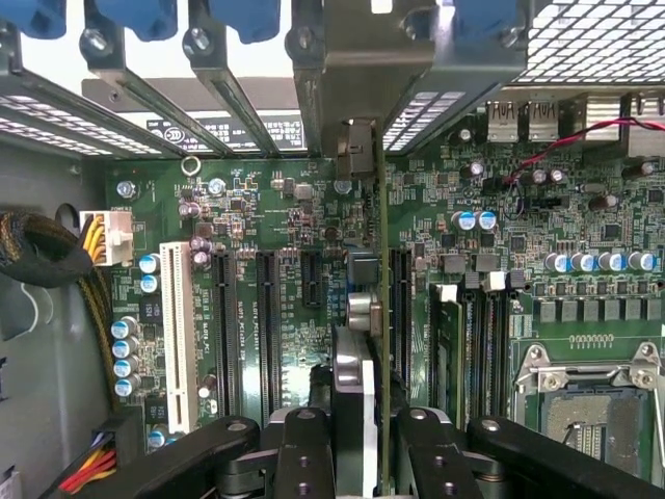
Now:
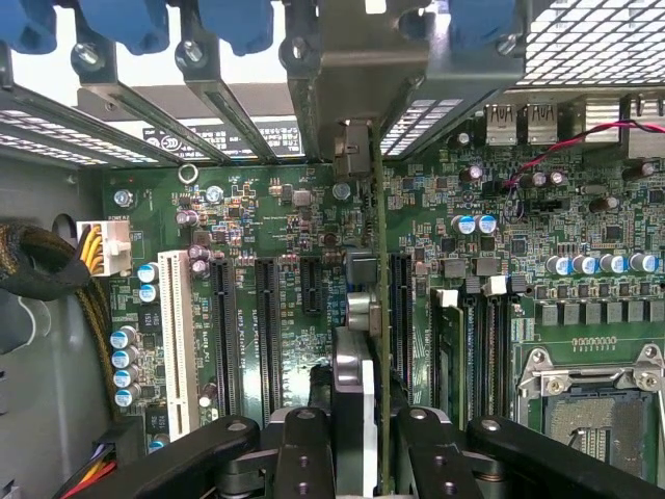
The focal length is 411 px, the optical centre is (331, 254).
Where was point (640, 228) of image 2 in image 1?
[639, 226]
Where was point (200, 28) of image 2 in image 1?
[207, 17]
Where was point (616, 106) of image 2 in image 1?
[617, 105]
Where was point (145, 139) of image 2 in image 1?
[150, 130]
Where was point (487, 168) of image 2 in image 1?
[488, 165]
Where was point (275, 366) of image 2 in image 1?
[275, 358]
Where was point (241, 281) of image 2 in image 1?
[242, 273]
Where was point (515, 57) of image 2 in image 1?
[518, 50]
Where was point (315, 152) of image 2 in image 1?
[317, 146]
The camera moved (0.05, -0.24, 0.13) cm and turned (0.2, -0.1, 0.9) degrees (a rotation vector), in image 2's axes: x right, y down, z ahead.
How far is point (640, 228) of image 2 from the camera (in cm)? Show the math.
Same point in image 1: (639, 226)
Lens distortion: small
Without the rotation = (639, 226) rotated by (-0.2, 0.1, -0.9) degrees = (640, 223)
Parallax in y = 223 - 228 = -5 px, too small to triangulate
Estimated depth ≈ 19.3 cm
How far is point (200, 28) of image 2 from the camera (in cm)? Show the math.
Same point in image 1: (207, 17)
Lens distortion: small
Without the rotation = (207, 17) rotated by (-0.2, 0.1, -0.9) degrees = (204, 21)
Parallax in y = 21 - 28 = -7 px, too small to triangulate
Estimated depth ≈ 7.5 cm
